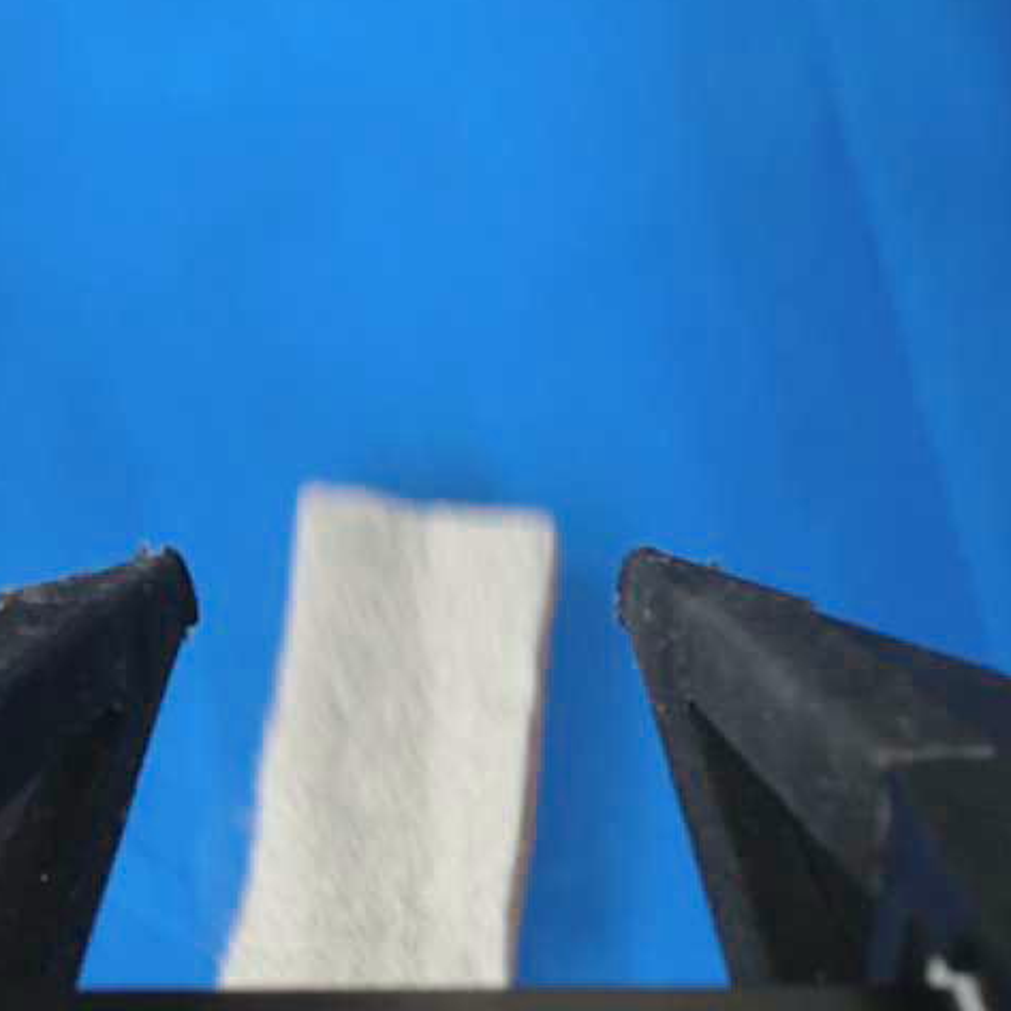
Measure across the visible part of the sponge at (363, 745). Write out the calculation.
Physical size ≈ 5.5 cm
Edge pixels: (266, 735), (536, 765)
Size in pixels = sqrt((536 - 266)^2 + (765 - 735)^2) = 272 px
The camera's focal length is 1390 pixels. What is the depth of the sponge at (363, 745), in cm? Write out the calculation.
Depth = focal length * physical size / size in pixels = 1390 * 5.5 / 272 = 28.1 cm
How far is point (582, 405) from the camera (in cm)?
32.9
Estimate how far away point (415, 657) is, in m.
0.286
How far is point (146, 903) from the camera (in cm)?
29.4
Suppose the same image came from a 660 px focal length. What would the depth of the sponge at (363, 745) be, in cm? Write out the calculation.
Depth = focal length * physical size / size in pixels = 660 * 5.5 / 272 = 13.3 cm
